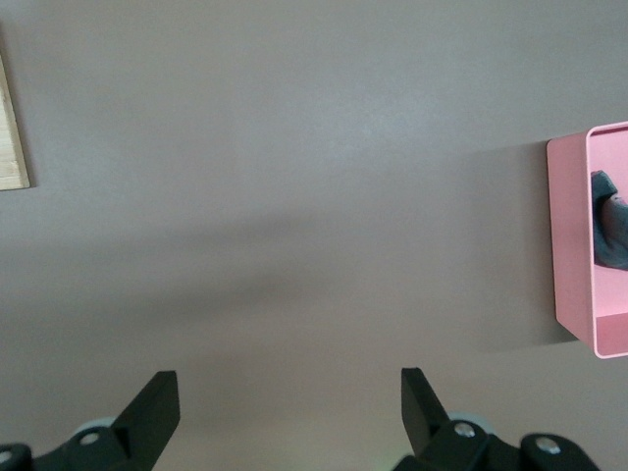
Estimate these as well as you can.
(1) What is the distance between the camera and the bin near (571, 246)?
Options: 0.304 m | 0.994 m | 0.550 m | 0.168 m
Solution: 0.550 m
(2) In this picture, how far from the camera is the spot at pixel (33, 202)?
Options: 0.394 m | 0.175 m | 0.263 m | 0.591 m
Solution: 0.591 m
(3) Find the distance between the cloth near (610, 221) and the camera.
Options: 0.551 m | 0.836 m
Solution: 0.551 m
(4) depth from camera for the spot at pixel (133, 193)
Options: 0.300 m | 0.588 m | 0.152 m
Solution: 0.588 m
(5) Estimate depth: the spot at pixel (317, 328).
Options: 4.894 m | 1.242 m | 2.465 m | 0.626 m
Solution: 0.626 m
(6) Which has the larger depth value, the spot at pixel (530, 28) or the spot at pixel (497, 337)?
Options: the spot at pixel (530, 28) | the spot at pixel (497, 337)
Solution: the spot at pixel (497, 337)
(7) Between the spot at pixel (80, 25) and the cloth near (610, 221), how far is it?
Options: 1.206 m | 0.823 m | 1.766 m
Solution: 0.823 m
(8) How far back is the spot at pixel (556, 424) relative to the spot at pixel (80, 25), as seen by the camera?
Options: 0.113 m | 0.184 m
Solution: 0.113 m
